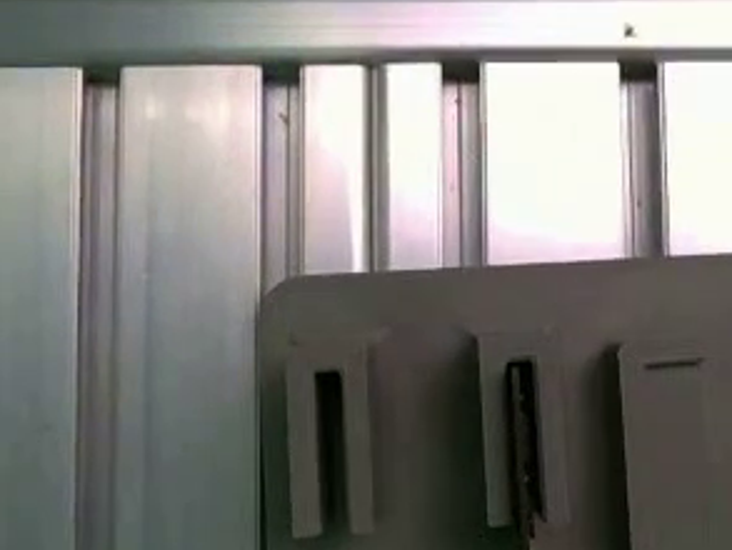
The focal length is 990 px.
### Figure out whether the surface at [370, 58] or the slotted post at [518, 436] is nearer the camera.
The slotted post at [518, 436].

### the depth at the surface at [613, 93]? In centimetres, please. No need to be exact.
21 cm.

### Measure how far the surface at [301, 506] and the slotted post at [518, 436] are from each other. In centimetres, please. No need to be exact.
4 cm.

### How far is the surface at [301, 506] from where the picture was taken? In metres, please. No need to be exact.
0.18 m.

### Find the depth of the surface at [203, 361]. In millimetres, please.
212 mm.

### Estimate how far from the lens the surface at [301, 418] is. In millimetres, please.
186 mm.

